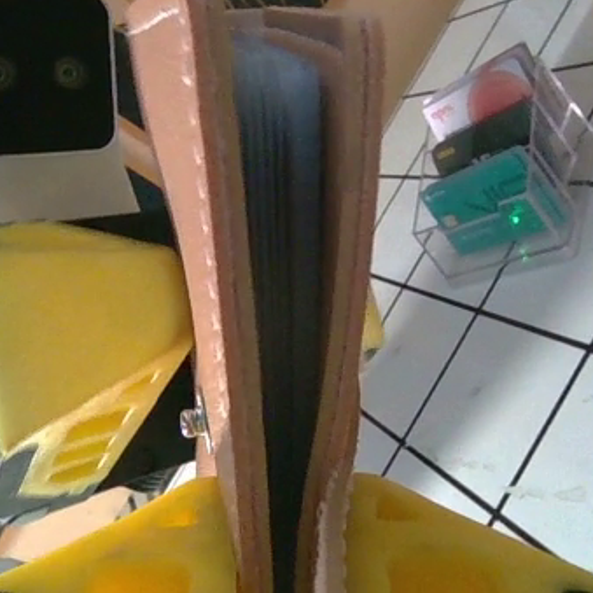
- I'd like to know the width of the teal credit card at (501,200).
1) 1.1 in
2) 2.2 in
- 2)
